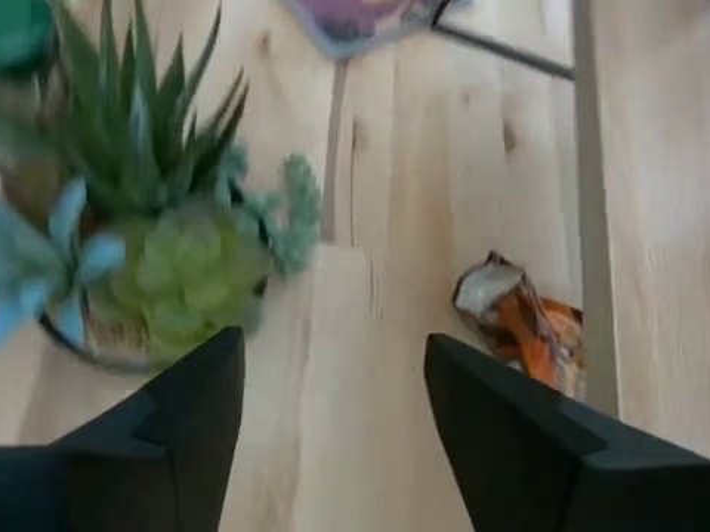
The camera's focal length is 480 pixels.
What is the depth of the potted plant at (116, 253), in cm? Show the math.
True size ≈ 11.4 cm
Edge pixels: (95, 362), (155, 59)
Apparent size = √((155 - 95)² + (362 - 59)²) = 309 px
Depth = focal length × true size / apparent size = 480 × 11.4 / 309 = 17.7 cm
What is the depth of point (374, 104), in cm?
33.0
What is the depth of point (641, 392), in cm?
12.9
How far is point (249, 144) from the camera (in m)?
0.297
